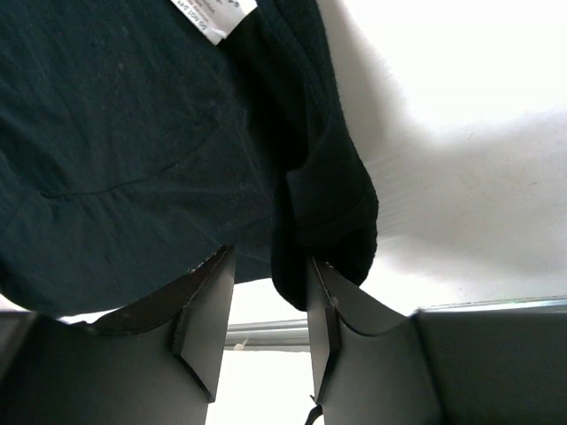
At which pixel can you see the white label, and how far away, in mm?
(213,18), 128mm

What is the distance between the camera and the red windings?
This photo doesn't show any red windings.

